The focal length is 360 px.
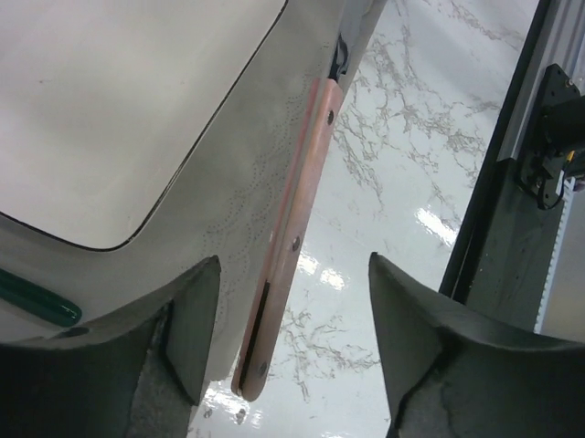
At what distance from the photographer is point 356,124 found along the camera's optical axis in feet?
1.11

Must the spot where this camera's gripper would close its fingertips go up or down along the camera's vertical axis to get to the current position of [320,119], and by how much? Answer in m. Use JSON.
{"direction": "up", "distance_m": 0.053}

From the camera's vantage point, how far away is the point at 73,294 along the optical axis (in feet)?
0.72

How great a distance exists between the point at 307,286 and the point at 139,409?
230 millimetres

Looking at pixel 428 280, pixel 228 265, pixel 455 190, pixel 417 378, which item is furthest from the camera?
pixel 455 190

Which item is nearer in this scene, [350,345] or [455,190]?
[350,345]

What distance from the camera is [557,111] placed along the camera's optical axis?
439 millimetres

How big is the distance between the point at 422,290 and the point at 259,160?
0.661 ft

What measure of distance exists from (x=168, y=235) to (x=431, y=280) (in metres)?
0.26

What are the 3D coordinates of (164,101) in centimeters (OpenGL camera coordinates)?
(-9.3, 8.2, -24.7)

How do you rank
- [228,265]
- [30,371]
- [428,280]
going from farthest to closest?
[428,280] > [228,265] > [30,371]

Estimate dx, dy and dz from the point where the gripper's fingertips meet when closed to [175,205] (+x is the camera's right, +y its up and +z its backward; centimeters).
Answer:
(-8.4, 2.9, -10.2)

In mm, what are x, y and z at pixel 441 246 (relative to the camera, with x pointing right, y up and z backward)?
(150, -28, -372)

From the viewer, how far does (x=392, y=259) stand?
34.2cm

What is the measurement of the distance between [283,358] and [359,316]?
7.9 centimetres

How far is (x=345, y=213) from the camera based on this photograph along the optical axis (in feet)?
1.06

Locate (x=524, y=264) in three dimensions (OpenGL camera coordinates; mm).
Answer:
(268, -52, -420)

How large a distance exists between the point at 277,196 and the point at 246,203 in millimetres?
26

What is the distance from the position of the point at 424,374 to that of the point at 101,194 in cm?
21.2

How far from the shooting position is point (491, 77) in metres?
0.44

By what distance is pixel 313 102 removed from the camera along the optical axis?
12.2cm

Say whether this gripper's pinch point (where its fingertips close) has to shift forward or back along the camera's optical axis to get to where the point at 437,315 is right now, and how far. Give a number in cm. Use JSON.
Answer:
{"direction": "back", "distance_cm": 6.5}

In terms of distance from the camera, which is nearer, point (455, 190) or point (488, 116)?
point (455, 190)

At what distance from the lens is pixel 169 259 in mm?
246

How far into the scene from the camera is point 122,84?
0.24m

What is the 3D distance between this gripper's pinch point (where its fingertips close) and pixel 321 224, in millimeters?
164

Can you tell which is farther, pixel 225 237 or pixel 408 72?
pixel 408 72
